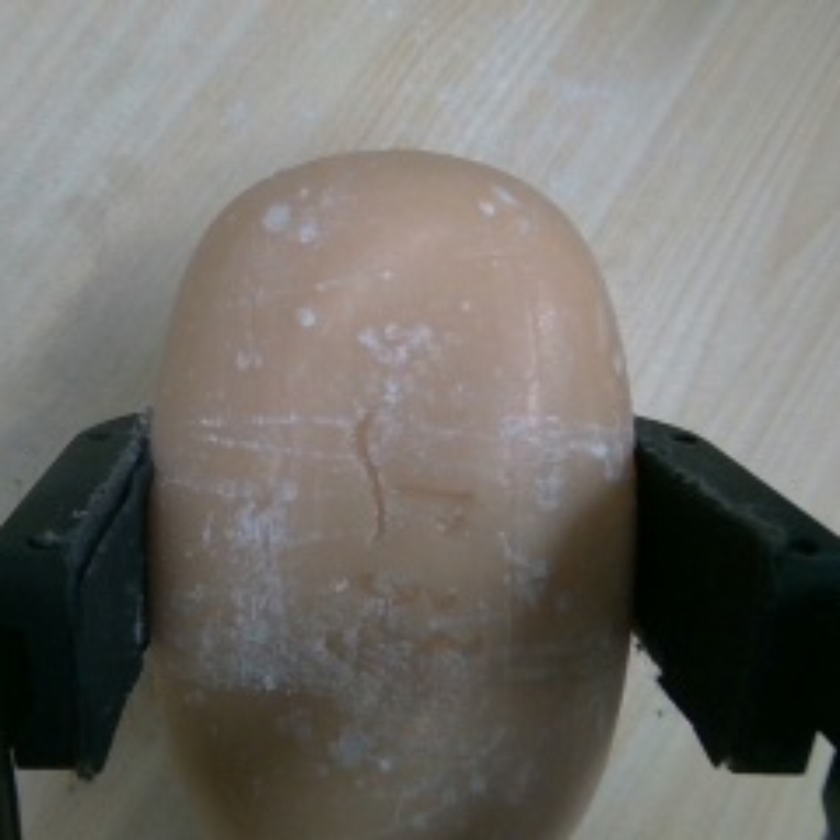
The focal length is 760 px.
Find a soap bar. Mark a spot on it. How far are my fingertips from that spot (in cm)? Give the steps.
Where the fingertips would meet: pixel (380, 470), depth ≈ 11.4 cm
Soap bar: pixel (393, 421), depth ≈ 7.1 cm
Forward = object depth - fingertip depth = 7.1 - 11.4 = -4.3 cm
Right of the fingertips ≈ -0.2 cm
Down from the fingertips ≈ -0.7 cm
Total distance = sqrt(forward^2 + right^2 + down^2) = sqrt((-4.3)^2 + (-0.2)^2 + (-0.7)^2) = 4.4 cm
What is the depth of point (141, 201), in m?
0.139
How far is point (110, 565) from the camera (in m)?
0.075
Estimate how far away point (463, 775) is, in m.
0.073
